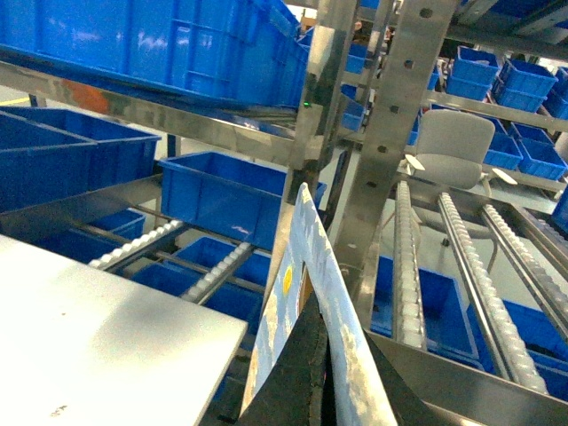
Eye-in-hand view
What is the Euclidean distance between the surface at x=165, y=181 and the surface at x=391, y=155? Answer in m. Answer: 0.780 metres
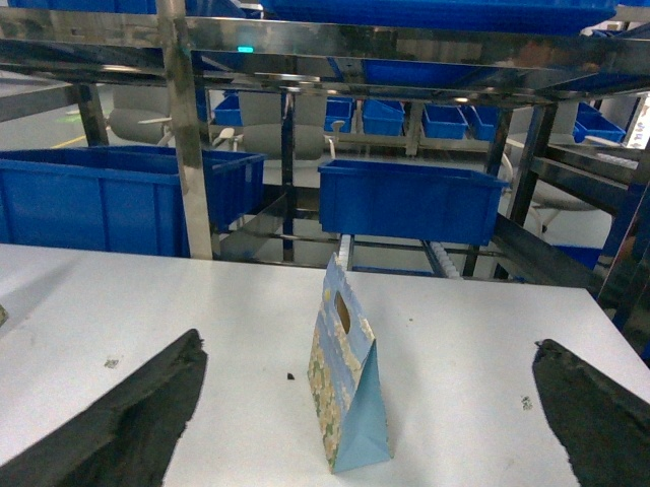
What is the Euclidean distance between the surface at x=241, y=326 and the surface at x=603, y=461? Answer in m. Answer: 0.489 metres
